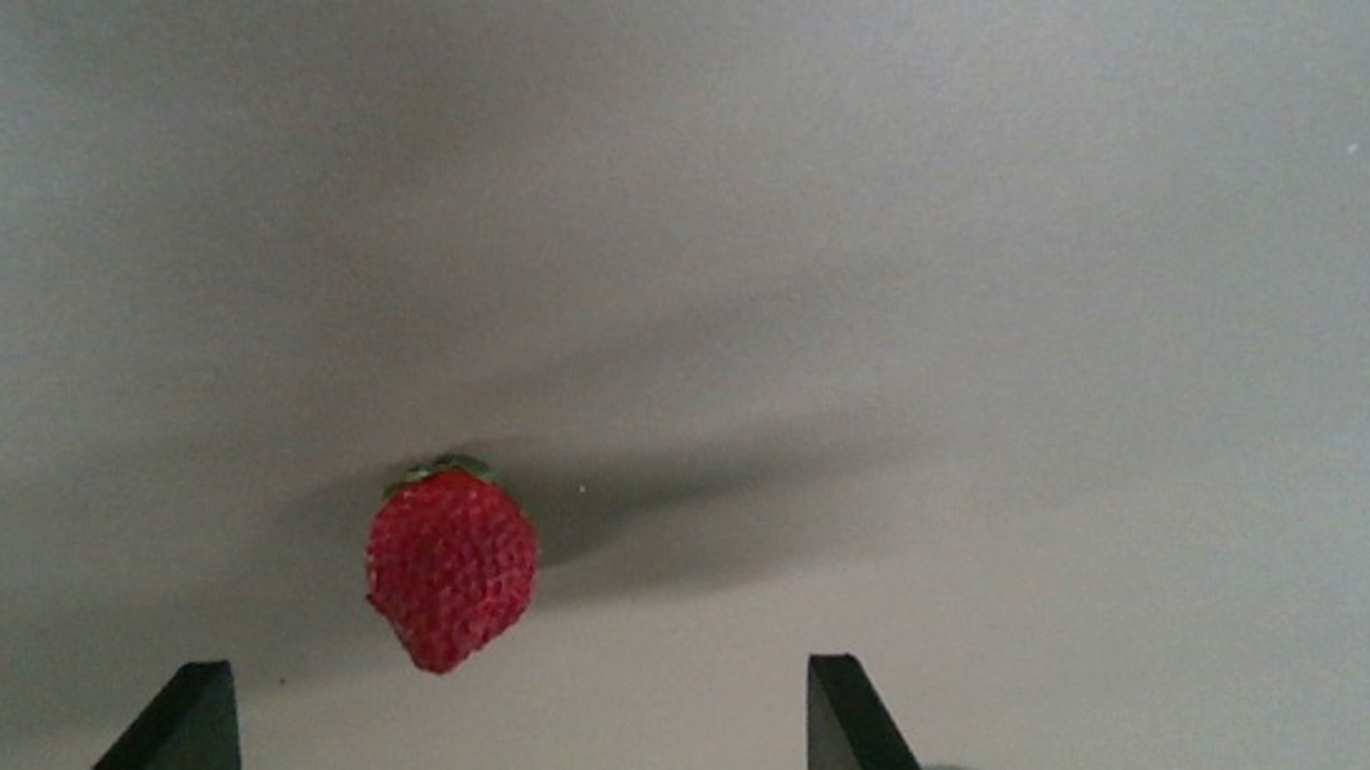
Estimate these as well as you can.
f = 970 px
Could you tell me whether the strawberry at pixel x=450, y=553 would fit into a gap 0.01 m wide? Return a boolean.
false

In this picture, how far from the camera is the strawberry at pixel x=450, y=553, in m? No need to be exact.
0.17 m

